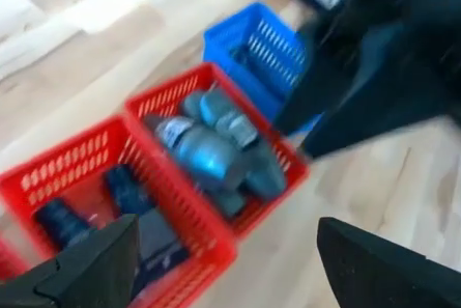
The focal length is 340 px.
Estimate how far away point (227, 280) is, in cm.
36.3
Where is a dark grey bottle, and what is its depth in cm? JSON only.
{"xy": [204, 152], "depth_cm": 31.5}
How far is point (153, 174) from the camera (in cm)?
32.8
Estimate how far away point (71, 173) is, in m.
0.315
